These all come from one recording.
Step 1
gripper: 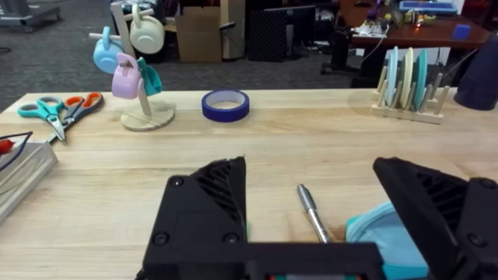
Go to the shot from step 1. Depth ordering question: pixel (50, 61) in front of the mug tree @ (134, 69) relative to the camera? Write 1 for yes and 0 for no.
0

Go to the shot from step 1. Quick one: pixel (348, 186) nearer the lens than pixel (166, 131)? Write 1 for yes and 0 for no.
1

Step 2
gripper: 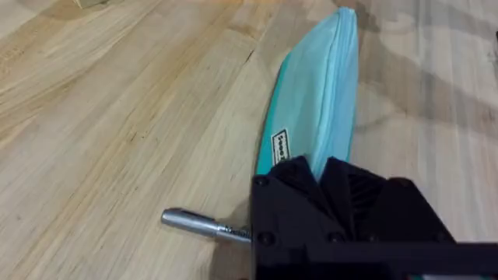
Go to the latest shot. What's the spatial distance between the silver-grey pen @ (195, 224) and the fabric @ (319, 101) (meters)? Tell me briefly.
Close to 0.134 m.

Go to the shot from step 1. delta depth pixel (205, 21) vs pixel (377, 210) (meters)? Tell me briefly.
Around 2.644 m, I think.

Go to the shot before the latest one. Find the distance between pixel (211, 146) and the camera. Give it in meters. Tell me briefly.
I'd estimate 0.485 m.

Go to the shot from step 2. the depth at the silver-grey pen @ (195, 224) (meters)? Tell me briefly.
About 0.221 m from the camera.

